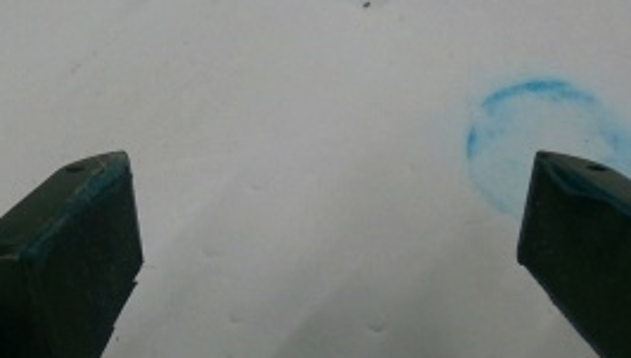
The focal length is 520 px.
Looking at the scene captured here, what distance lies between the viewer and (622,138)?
14.2cm

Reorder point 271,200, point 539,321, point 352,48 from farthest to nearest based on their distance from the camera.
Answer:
point 352,48, point 271,200, point 539,321

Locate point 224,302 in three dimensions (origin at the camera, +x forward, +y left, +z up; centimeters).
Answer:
(13.4, 2.4, -3.3)

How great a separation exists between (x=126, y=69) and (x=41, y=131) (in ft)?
0.123

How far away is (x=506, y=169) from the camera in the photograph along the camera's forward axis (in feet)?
0.466

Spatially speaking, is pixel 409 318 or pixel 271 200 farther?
pixel 271 200

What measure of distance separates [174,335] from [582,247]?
0.098 m

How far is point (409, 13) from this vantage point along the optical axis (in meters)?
0.182

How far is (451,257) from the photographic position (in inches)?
5.16

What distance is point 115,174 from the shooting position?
3.67 inches

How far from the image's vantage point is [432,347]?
11.9 centimetres

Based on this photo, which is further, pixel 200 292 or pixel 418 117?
pixel 418 117

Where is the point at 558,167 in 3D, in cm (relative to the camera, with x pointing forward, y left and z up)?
(9.2, -4.3, 0.2)

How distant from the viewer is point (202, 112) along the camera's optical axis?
0.173 metres

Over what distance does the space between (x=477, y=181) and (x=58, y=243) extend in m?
0.107

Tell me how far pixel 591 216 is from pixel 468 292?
47mm

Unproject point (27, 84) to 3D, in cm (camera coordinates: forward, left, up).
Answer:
(19.7, 11.1, 3.6)

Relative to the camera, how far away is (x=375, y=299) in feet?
0.420

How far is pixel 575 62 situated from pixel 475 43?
3.0cm

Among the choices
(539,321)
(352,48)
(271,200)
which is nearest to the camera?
(539,321)

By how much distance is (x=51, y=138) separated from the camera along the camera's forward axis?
179mm

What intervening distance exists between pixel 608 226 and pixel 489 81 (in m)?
0.088

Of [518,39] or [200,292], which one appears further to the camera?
[518,39]
